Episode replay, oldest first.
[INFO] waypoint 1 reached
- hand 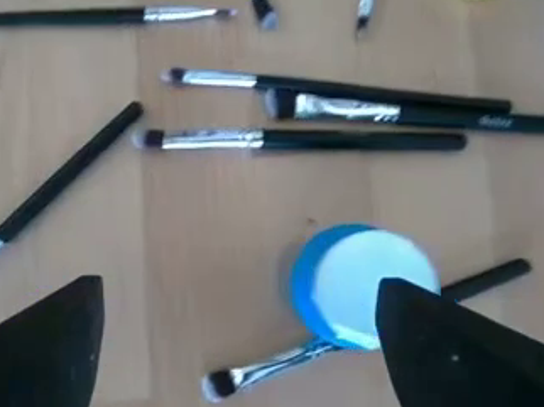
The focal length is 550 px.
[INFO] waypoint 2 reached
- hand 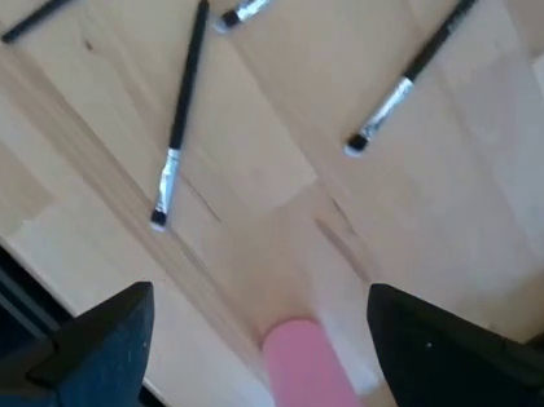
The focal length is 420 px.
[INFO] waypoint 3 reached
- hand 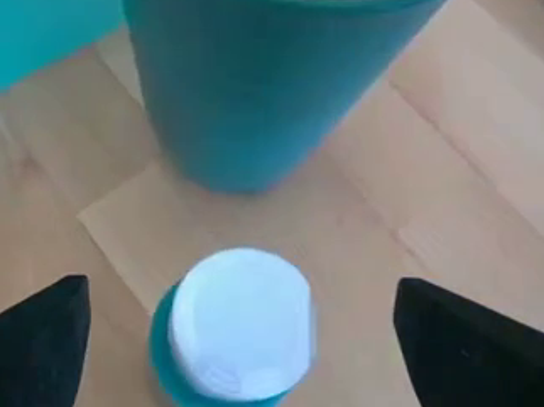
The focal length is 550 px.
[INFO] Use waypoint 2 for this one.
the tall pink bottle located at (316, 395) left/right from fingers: Right: 1.5 in.
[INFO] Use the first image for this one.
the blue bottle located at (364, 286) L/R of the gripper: Right.
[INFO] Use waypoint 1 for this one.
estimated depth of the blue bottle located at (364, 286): 4.9 in.
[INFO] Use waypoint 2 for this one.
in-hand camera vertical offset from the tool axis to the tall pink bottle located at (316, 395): Down: 4.4 in.
